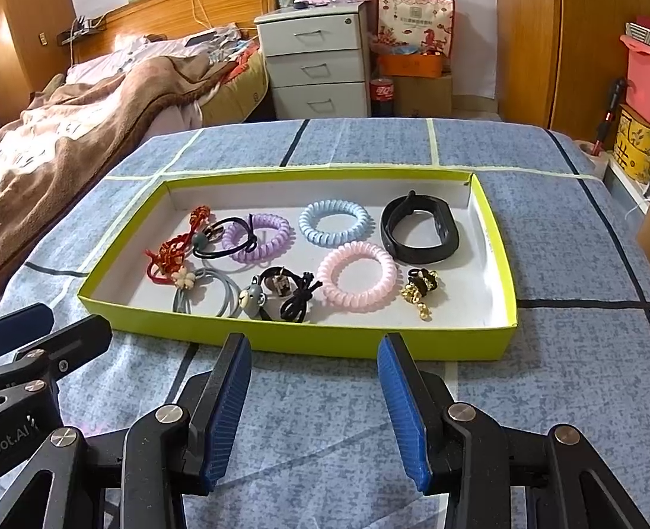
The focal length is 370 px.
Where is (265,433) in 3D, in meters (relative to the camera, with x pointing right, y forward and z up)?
(-0.030, 0.173, -0.088)

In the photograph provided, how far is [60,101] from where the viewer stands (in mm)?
1292

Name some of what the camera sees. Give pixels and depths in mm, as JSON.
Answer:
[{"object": "brown blanket", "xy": [36, 186], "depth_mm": 586}]

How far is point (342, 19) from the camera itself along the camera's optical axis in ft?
3.57

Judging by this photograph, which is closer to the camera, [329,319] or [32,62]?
[329,319]

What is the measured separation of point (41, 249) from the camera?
310 millimetres

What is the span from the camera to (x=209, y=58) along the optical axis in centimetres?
127.2

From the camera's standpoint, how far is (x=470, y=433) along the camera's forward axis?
7.1 cm

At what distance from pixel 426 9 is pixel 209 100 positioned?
3.297ft

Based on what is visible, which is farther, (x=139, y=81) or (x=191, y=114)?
(x=191, y=114)

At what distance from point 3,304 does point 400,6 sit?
164.9cm

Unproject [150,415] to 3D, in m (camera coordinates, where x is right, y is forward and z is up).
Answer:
(-0.041, 0.075, -0.036)

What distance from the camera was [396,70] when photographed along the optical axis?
1.40m

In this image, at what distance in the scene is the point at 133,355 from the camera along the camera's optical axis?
0.21 m

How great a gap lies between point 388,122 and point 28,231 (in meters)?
0.61

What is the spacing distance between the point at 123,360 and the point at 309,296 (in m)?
0.13

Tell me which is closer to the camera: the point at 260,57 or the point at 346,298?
the point at 346,298

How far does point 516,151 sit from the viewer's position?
1.122ft
